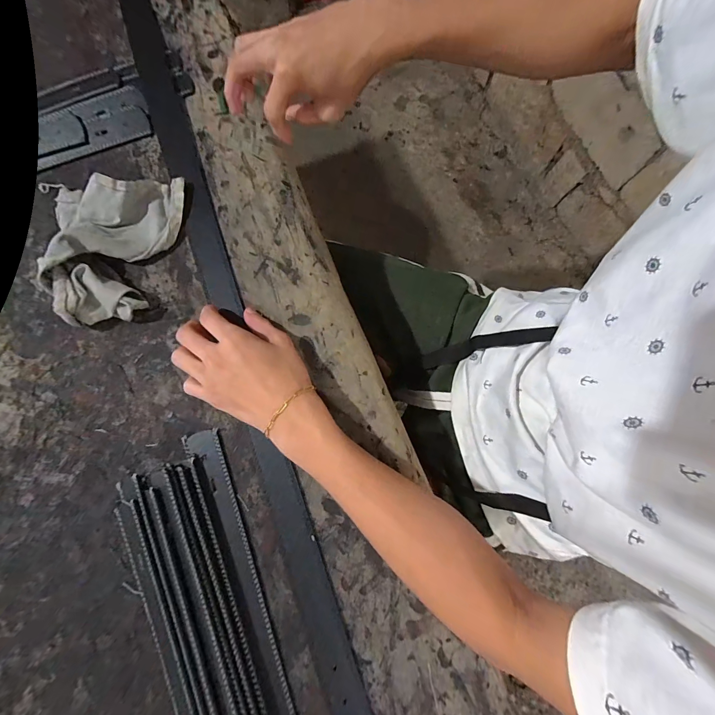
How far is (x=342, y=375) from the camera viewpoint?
0.334 m

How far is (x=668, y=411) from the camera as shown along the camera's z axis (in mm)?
212

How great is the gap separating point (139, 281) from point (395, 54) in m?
0.326

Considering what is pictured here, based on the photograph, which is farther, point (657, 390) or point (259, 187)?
point (259, 187)

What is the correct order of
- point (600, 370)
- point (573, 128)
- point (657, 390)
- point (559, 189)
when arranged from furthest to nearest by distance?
point (559, 189) > point (573, 128) > point (600, 370) > point (657, 390)

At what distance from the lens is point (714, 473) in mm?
174

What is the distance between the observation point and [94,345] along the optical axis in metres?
0.339

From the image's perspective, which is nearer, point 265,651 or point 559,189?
point 265,651

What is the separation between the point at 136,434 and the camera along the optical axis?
32.3 centimetres

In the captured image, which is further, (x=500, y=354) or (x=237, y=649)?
(x=500, y=354)

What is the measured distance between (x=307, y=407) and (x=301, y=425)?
1.6 centimetres

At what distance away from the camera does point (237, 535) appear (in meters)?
0.304

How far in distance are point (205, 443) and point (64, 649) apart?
0.206 meters

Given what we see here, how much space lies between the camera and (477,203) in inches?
50.98

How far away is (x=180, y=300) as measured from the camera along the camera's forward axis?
1.152 ft

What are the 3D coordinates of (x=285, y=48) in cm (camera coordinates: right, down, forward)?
(-6.0, -25.7, 27.8)

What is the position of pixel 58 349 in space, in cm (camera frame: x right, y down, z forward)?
(-30.4, -0.8, 34.0)

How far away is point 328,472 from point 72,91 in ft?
1.679

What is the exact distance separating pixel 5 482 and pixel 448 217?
1351mm

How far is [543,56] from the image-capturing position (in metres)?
0.301

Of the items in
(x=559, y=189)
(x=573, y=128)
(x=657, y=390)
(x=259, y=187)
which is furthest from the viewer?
(x=559, y=189)

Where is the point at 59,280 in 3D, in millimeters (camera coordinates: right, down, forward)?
(-276, -71, 310)

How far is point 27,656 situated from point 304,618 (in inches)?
9.44
